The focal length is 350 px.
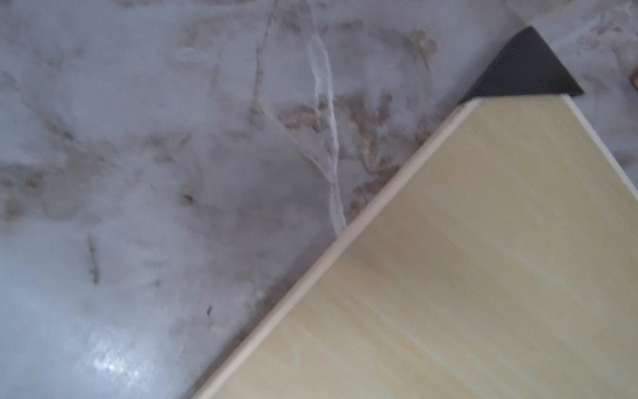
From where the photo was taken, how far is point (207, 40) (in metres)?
0.132

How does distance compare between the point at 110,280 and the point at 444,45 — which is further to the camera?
the point at 444,45

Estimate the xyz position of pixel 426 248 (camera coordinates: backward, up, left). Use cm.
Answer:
(-15.0, -2.0, -4.4)

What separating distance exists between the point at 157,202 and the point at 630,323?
21.4 cm

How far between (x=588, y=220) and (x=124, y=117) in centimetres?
19.7

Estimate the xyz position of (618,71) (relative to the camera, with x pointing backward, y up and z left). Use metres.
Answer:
(-0.167, 0.049, -0.124)

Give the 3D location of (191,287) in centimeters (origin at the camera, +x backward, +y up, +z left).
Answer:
(-13.0, -3.3, 5.1)

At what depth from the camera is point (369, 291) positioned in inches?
5.71

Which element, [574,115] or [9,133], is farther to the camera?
[574,115]

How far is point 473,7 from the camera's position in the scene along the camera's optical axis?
6.03 inches

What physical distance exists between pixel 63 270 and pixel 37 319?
0.81 inches

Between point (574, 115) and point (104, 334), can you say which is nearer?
point (104, 334)

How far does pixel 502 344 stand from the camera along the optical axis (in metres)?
0.157

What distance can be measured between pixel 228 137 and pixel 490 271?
0.122 metres

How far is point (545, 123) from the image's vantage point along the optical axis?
160 millimetres

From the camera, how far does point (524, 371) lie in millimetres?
160

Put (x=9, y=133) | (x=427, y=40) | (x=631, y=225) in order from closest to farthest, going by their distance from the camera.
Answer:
(x=9, y=133)
(x=427, y=40)
(x=631, y=225)

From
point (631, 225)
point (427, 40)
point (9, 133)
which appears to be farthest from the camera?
point (631, 225)

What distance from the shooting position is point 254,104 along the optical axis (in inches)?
5.32

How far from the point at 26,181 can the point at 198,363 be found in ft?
0.301

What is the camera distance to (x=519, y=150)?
15.8cm

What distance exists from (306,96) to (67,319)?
0.405ft

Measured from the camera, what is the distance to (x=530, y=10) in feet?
0.519
